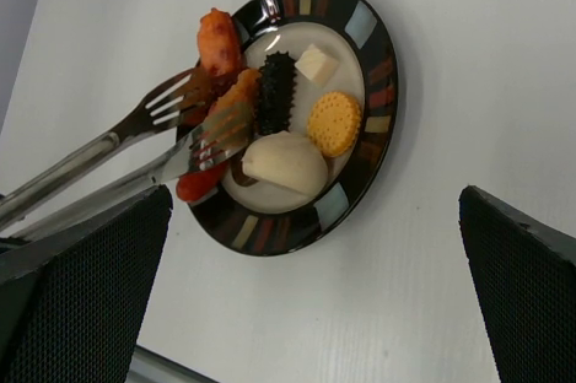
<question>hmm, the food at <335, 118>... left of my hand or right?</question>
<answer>Right.</answer>
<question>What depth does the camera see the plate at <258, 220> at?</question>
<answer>Approx. 14.6 in.</answer>
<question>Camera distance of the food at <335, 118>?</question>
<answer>Approx. 13.6 in.</answer>
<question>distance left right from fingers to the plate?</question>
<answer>Left by 1.8 in.</answer>
